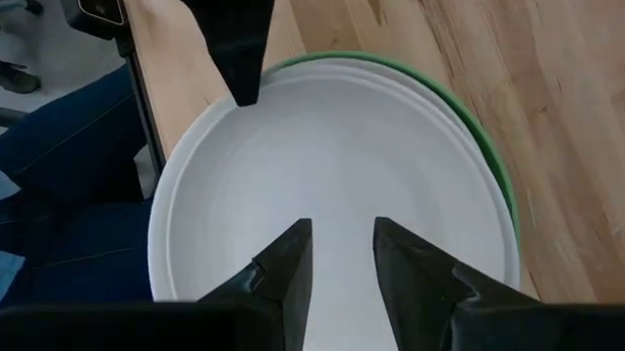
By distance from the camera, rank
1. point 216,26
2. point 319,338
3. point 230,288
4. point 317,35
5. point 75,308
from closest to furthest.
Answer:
point 75,308 → point 230,288 → point 216,26 → point 319,338 → point 317,35

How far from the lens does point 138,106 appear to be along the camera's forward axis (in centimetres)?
36.7

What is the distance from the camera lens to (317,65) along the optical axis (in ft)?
0.611

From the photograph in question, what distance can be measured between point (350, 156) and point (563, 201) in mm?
143

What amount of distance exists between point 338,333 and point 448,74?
0.626 feet

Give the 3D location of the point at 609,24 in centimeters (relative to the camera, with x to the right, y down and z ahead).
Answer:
(18.0, -9.1, 19.7)

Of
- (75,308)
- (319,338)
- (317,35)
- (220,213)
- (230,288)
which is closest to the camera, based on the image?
(75,308)

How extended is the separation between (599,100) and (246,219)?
9.31 inches

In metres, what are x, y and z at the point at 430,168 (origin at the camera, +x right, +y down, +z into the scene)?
(0.065, -0.004, 0.182)

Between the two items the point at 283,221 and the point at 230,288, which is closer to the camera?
the point at 230,288

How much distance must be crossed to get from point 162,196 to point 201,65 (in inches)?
6.69

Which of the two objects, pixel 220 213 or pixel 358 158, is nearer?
pixel 358 158

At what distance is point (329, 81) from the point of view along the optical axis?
18.9 centimetres

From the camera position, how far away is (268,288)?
6.1 centimetres

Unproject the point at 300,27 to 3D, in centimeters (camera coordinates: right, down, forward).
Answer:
(-1.0, -12.6, 28.1)

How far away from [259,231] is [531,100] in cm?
20.2

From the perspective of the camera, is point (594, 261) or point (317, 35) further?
point (317, 35)

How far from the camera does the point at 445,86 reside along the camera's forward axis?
0.237 metres

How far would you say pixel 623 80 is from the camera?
0.195 m

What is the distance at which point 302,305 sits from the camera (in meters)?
0.078

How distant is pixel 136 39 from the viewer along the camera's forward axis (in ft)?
1.195

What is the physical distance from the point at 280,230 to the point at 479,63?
0.179 metres

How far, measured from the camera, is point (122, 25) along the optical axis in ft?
1.185
